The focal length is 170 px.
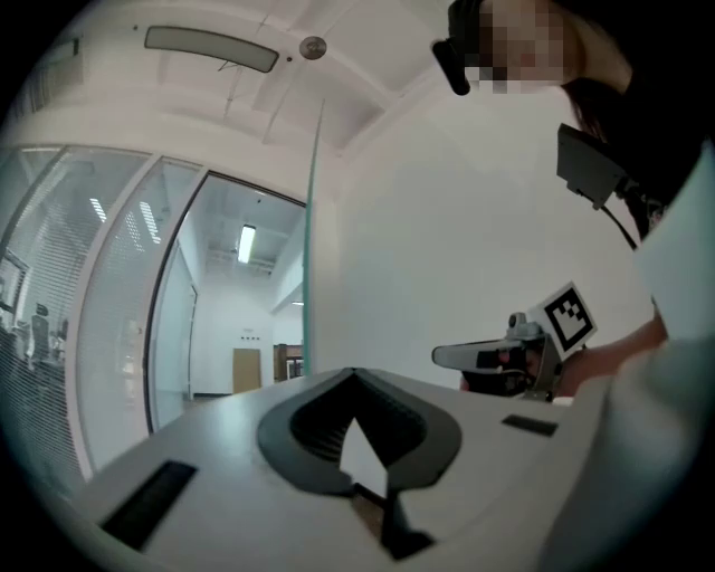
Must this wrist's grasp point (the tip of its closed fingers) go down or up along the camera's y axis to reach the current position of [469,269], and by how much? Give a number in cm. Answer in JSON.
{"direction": "up", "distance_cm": 11.6}

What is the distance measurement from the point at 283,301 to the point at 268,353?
173.7cm

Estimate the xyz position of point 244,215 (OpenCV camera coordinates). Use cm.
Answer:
(-221.6, -138.2, 282.8)

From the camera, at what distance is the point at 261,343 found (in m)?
3.91

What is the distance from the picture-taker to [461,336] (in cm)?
60.1

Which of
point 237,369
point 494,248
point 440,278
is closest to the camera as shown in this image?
point 494,248

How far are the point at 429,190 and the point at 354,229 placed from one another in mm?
668

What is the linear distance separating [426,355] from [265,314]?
14.843ft

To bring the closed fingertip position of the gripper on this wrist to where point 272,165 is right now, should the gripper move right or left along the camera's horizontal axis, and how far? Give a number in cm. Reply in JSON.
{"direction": "left", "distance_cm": 78.5}

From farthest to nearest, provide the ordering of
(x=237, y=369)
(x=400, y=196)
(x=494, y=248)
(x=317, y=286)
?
1. (x=237, y=369)
2. (x=317, y=286)
3. (x=400, y=196)
4. (x=494, y=248)

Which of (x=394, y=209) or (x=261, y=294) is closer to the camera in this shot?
(x=394, y=209)

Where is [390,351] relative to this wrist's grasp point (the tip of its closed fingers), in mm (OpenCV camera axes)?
(177, 309, 760)

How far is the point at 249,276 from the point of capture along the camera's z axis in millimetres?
4234

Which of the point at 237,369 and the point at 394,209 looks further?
the point at 237,369

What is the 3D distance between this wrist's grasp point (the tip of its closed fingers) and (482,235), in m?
0.74

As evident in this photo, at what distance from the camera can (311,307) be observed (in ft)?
3.65

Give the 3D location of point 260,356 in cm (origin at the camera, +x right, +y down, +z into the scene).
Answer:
(-243.3, 184.1, 376.6)

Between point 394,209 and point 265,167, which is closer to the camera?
point 394,209

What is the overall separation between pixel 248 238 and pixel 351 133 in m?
2.33

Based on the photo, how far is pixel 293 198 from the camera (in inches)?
52.43

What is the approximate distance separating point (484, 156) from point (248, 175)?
5.214 ft

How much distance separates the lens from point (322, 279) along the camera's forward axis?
1.24 meters

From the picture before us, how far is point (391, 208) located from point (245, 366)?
4.53m

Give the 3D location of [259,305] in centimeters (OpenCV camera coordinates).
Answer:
(-262.3, 56.3, 419.2)

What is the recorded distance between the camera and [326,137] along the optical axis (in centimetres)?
193.9

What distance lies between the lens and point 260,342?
389.3 cm

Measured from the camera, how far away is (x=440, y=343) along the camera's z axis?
0.67 metres
